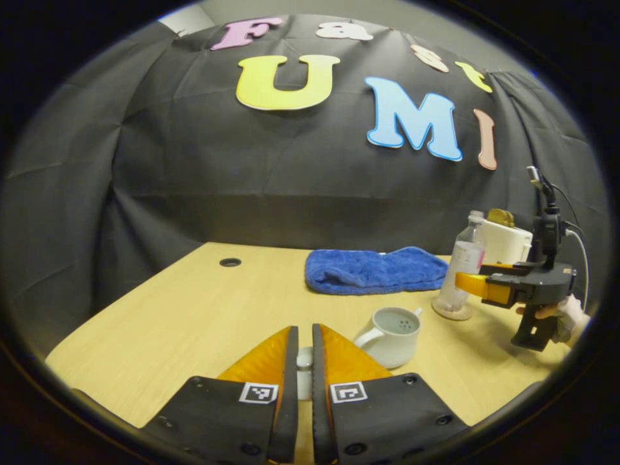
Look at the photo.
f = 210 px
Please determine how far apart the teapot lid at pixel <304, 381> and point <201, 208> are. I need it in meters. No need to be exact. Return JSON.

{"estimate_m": 0.65}

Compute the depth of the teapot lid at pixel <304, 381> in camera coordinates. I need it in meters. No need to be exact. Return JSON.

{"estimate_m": 0.08}

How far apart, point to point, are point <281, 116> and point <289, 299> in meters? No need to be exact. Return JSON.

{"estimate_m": 0.58}

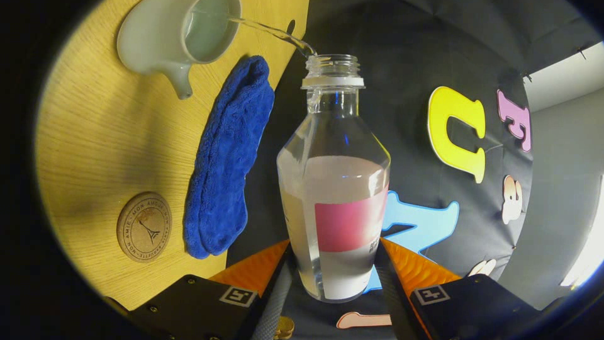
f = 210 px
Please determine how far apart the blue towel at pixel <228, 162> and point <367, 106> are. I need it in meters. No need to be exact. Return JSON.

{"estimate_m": 0.41}

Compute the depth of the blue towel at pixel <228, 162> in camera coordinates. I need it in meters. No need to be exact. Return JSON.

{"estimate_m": 0.28}

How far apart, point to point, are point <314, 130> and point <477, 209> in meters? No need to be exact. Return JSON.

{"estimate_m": 0.73}

